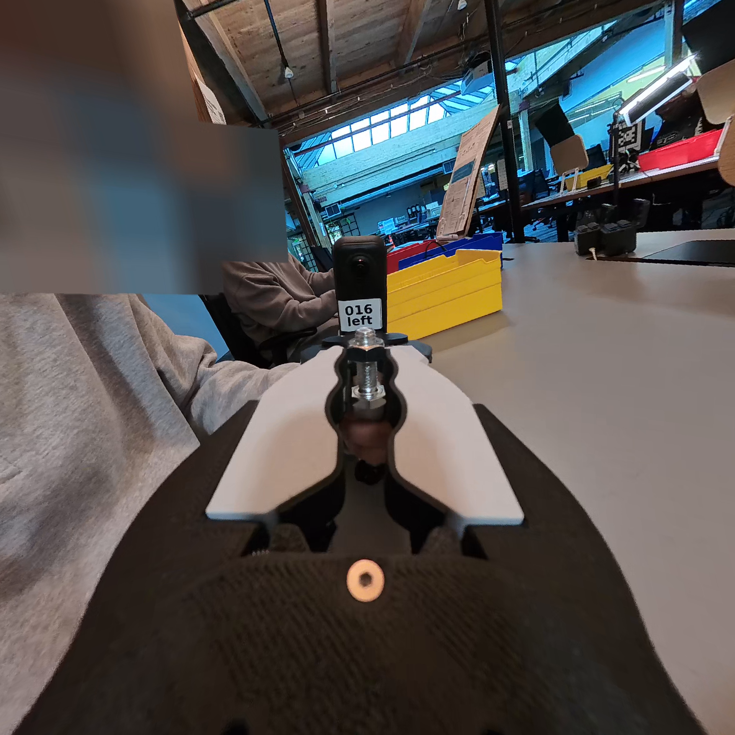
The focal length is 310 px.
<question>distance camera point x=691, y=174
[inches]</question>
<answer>59.7 inches</answer>
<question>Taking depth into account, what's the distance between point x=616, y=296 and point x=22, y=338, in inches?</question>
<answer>26.6 inches</answer>
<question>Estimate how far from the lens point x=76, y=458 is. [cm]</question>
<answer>22.1 centimetres</answer>
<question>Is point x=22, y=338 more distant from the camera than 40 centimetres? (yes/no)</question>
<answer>No</answer>
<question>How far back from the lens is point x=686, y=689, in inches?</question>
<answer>4.8 inches</answer>
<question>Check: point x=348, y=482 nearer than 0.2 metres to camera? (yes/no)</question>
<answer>No</answer>
